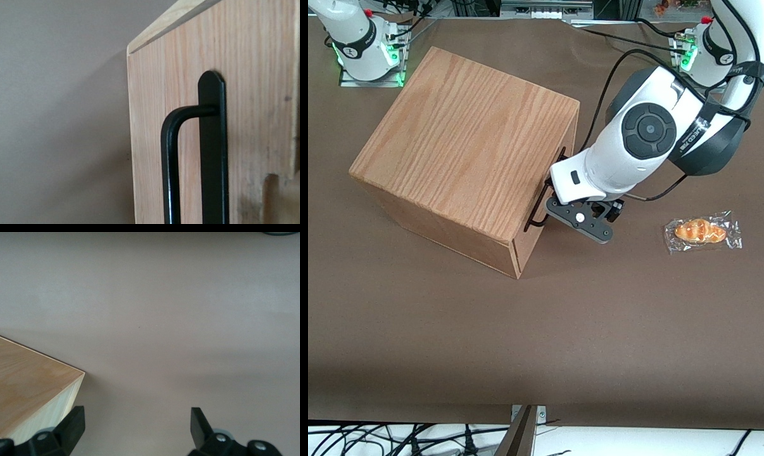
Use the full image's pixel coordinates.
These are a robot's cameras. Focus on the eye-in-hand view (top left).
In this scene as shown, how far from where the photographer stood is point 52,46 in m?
0.37

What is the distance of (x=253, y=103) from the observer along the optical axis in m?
0.14

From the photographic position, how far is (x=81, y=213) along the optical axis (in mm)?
391

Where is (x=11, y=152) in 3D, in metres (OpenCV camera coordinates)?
(-0.190, 0.056, 0.357)

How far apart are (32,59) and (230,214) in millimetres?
314

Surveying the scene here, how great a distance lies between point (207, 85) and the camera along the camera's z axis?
177mm

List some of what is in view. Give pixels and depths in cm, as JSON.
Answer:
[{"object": "drawer", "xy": [210, 168], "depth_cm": 17.8}]

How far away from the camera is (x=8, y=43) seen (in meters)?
0.35

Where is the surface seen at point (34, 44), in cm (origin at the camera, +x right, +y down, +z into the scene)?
(-15.4, -9.1, 36.1)

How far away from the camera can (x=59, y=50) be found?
1.217 ft

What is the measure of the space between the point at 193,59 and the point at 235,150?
77 millimetres

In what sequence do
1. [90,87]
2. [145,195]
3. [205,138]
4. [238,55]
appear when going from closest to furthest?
[238,55] < [205,138] < [145,195] < [90,87]

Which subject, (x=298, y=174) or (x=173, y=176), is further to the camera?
(x=173, y=176)

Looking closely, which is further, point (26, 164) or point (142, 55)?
point (26, 164)

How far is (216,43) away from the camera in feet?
0.57

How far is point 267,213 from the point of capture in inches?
5.38

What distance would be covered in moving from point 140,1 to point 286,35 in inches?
12.46

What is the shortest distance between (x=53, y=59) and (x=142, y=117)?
5.84 inches
